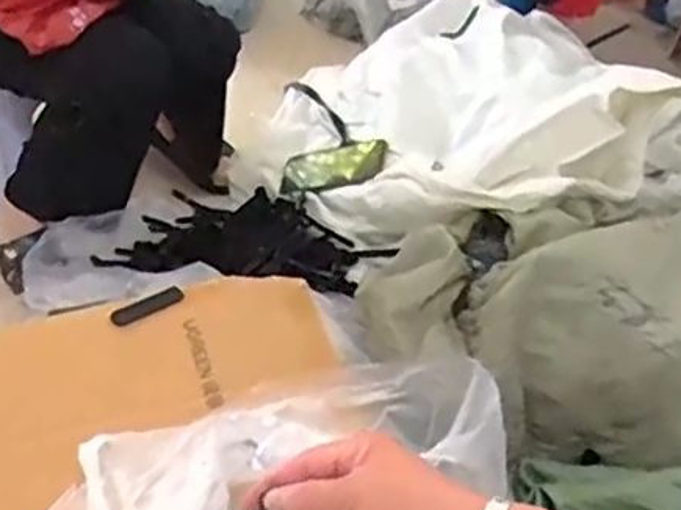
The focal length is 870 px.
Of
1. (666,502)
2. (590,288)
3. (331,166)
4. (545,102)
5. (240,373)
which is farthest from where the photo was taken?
(331,166)

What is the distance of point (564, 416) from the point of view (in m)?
0.880

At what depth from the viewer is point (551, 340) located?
85.6cm

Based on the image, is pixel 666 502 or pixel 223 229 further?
pixel 223 229

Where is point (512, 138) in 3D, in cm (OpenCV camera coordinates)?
(21.9, -14.8, 111.5)

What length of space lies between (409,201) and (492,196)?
0.398ft

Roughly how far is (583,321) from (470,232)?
9.67 inches

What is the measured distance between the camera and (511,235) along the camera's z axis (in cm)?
98.7

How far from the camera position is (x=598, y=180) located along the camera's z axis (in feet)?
3.460

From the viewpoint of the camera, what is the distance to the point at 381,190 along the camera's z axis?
1.123m

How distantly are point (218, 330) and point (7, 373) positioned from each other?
0.534ft

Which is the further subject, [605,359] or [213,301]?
[605,359]

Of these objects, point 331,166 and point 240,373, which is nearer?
point 240,373

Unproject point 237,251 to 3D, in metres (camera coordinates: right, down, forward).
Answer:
(-0.139, -0.005, 1.166)

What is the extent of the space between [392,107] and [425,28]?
21.5 cm

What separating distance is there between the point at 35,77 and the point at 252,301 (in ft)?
1.958

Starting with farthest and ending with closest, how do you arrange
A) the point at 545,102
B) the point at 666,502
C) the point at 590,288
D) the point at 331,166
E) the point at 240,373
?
the point at 331,166 → the point at 545,102 → the point at 590,288 → the point at 666,502 → the point at 240,373

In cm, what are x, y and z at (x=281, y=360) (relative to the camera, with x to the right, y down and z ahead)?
(-4.7, 8.3, 68.5)

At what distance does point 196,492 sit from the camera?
0.524m

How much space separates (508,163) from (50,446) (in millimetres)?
683

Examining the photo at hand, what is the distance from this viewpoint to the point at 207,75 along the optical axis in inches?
45.64

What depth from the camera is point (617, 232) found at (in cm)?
91.0

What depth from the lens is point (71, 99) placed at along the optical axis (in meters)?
1.156
